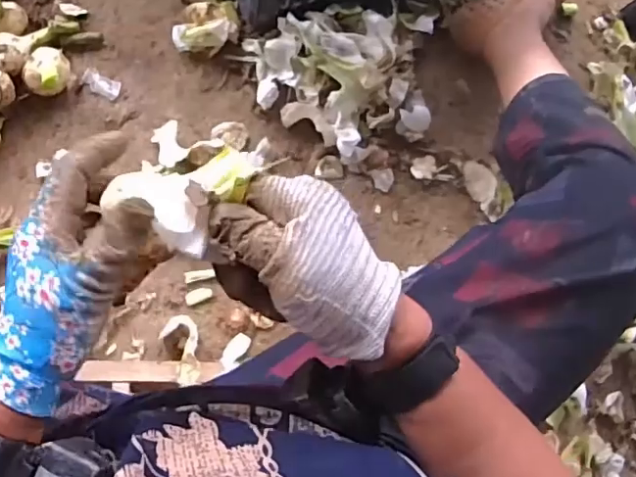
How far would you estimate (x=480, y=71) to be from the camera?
2.560 feet

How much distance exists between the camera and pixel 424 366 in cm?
32.2

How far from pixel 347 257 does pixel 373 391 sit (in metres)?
0.09

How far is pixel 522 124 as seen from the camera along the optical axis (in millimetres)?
601

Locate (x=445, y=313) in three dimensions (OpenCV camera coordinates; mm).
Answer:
(102, 56, 468)

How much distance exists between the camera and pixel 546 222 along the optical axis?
0.49m

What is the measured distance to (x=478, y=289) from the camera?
18.63 inches

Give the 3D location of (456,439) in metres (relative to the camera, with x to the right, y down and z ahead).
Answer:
(0.085, 0.111, 0.329)

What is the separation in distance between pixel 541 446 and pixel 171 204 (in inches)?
10.51

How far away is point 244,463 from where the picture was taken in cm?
28.9

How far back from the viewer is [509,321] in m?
0.45

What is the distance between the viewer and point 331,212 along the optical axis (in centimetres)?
30.8

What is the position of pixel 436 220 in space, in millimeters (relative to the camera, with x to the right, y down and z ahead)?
(151, -23, 752)

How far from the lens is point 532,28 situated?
2.332 feet
